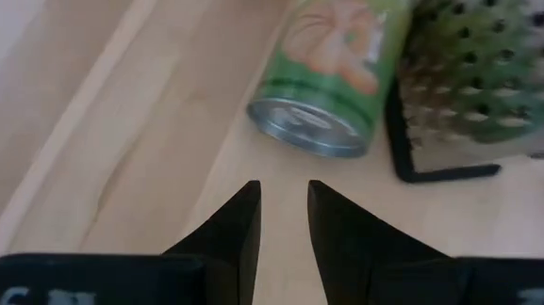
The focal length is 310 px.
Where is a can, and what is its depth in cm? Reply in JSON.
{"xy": [315, 106], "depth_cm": 13.7}
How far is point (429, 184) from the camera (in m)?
0.20
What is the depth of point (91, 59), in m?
0.19
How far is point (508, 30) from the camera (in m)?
0.13
